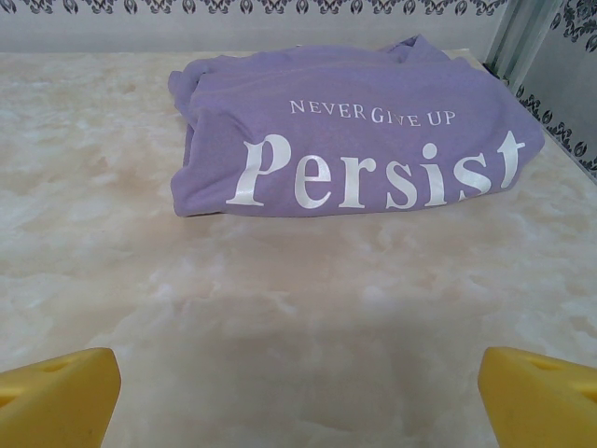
From where the camera is, is the spot at [76, 264] the more distant one compared to the spot at [20, 334]? Answer yes or no.
Yes.
From where the camera is, is the spot at [221, 39] the more distant one compared to the bundled lavender-purple cotton t-shirt near [354, 140]? Answer yes or no.
Yes.
From where the camera is, is the spot at [372, 305] the more distant one compared to the spot at [186, 29]? Answer yes or no.
No.
From where the camera is, is the spot at [549, 399] the more distant one compared to the spot at [212, 171]? Answer yes or no.
No.
The bundled lavender-purple cotton t-shirt near [354, 140] and the spot at [20, 334]: distance (centimeters)?
21.0 cm.
